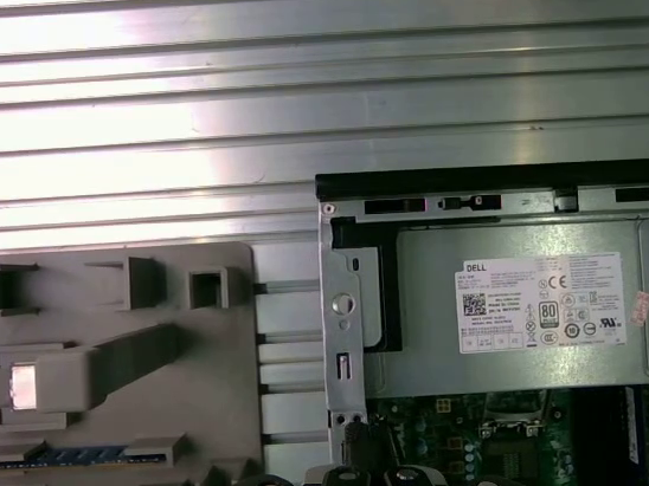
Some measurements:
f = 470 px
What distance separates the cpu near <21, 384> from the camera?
The estimated depth of the cpu near <21, 384> from the camera is 0.358 metres.
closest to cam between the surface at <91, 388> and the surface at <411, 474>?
Comparing the surface at <91, 388> and the surface at <411, 474>, the smaller distance from the camera belongs to the surface at <411, 474>.
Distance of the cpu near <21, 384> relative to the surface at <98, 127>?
The surface at <98, 127> and the cpu near <21, 384> are 0.211 metres apart.
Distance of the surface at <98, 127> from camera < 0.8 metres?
yes
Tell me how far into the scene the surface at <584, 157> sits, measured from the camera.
The surface at <584, 157> sits 0.373 metres from the camera.
